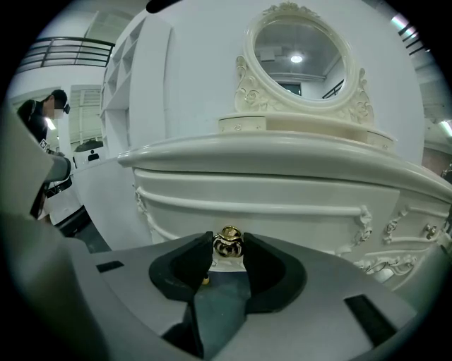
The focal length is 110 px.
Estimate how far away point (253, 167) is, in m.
0.08
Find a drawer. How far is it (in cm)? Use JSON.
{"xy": [296, 194], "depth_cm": 7.0}
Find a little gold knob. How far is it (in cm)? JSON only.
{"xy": [229, 242], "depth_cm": 7.5}
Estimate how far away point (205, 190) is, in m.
0.09
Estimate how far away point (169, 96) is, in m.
0.53
